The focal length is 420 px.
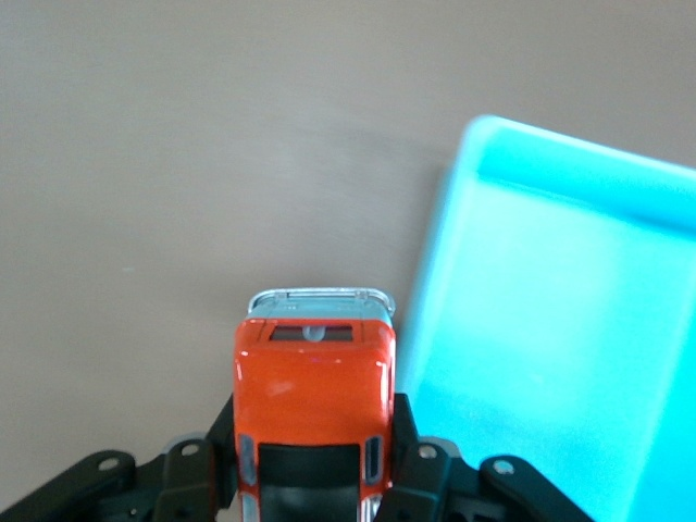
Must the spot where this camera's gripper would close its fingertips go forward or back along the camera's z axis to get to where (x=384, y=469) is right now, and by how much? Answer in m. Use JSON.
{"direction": "back", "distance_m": 0.041}

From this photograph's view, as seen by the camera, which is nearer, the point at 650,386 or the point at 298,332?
the point at 298,332

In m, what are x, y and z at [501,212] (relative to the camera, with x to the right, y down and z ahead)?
(0.122, -0.040, 0.338)

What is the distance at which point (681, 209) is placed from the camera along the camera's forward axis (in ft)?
0.980

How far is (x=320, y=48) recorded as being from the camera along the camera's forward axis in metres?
0.332

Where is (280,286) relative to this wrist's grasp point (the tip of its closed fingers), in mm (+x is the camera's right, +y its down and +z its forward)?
(-46, -41, 177)

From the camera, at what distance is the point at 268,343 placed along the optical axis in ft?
0.396

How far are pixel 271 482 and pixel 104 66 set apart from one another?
352mm

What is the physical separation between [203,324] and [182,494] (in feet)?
0.859

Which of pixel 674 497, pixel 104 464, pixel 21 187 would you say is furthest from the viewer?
pixel 21 187

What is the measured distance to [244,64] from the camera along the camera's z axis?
333 mm

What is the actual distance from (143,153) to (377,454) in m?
0.312

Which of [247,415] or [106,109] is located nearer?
[247,415]

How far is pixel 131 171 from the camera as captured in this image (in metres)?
0.336

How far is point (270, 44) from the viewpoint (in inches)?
13.07

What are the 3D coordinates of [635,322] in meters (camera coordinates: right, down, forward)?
(0.234, 0.049, 0.343)

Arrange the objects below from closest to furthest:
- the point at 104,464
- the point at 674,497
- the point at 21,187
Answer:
1. the point at 104,464
2. the point at 674,497
3. the point at 21,187

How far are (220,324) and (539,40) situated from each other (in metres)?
0.344

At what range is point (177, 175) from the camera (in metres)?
0.337

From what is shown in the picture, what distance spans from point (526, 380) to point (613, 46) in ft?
0.912

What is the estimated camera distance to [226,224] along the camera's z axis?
339 millimetres

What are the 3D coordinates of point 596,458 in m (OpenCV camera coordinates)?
(0.205, 0.163, 0.348)

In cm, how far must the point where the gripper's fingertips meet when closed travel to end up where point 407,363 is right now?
18.7

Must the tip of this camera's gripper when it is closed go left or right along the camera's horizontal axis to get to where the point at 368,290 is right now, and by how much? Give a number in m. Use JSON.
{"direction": "right", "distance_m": 0.024}

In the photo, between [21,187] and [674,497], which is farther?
[21,187]

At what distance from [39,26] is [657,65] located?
49.2 cm

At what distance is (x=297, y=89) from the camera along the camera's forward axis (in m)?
0.334
